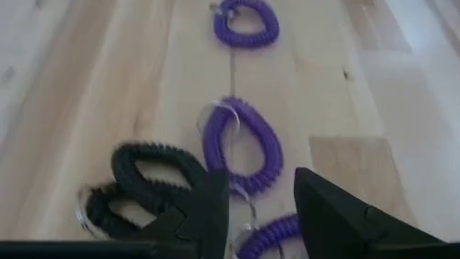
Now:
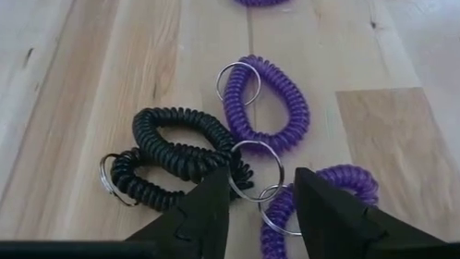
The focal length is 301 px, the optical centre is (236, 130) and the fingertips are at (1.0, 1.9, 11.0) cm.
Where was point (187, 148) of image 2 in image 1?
[164, 184]
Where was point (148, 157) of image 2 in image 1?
[125, 191]
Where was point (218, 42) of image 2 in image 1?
[201, 80]
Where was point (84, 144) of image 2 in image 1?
[59, 175]
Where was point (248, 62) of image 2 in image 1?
[228, 103]
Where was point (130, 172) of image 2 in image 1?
[105, 207]
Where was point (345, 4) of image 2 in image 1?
[321, 53]
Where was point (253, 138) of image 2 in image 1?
[229, 178]
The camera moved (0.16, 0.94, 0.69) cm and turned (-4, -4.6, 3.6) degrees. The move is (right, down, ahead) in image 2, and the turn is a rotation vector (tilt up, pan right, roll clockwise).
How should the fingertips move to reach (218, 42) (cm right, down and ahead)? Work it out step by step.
Match in image 1: (201, 80)
Lens distortion: small
Corrected for the turn = (201, 80) rotated by (4, 4.6, -3.6) degrees = (221, 60)
Parallax in y = 60 - 42 = 18 px
Pixels from centre = 60 - 130 = -70 px
Depth = (focal length * move down - pixels from centre * move ahead) / parallax = (301 * 0.94 - (-70) * 0.69) / 18 = (282.94 - (-48.3)) / 18 = 331.24 / 18 = 18.4 cm
Right of the camera = (x - centre x) * depth / focal length = (218 - 236) * 18.4 / 301 = -1.1 cm
Down from the camera = (y - centre y) * depth / focal length = (42 - 130) * 18.4 / 301 = -5.4 cm
Offset = (right, down, depth) - fingertips = (-1.1, -5.4, 18.4) - (1.0, 1.9, 11.0) = (-2.1, -7.3, 7.4) cm
Would closing now pinch that exact spot? no
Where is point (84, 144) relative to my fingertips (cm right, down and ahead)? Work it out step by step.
Match in image 1: (59, 175)
Lens distortion: small
Corrected for the turn = (59, 175) rotated by (4, 4.6, -3.6) degrees = (94, 162)
Parallax in y = 162 - 144 = 18 px
Pixels from centre = 162 - 130 = 32 px
Depth = (focal length * move down - pixels from centre * move ahead) / parallax = (301 * 0.94 - 32 * 0.69) / 18 = (282.94 - 22.08) / 18 = 260.86 / 18 = 14.5 cm
Right of the camera = (x - centre x) * depth / focal length = (84 - 236) * 14.5 / 301 = -7.3 cm
Down from the camera = (y - centre y) * depth / focal length = (144 - 130) * 14.5 / 301 = 0.7 cm
Offset = (right, down, depth) - fingertips = (-7.3, 0.7, 14.5) - (1.0, 1.9, 11.0) = (-8.3, -1.2, 3.5) cm
Would closing now pinch that exact spot? no
